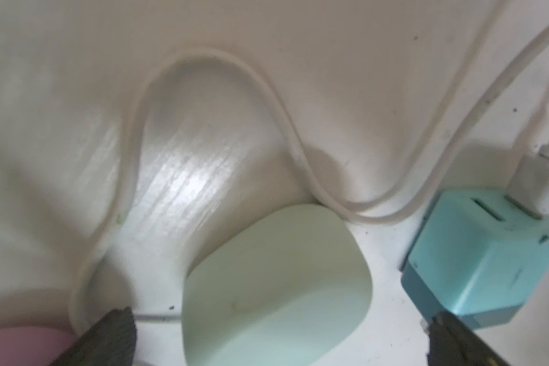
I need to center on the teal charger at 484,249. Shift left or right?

right

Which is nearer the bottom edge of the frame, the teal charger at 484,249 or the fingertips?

the fingertips

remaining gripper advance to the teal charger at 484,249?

approximately 1.4 centimeters

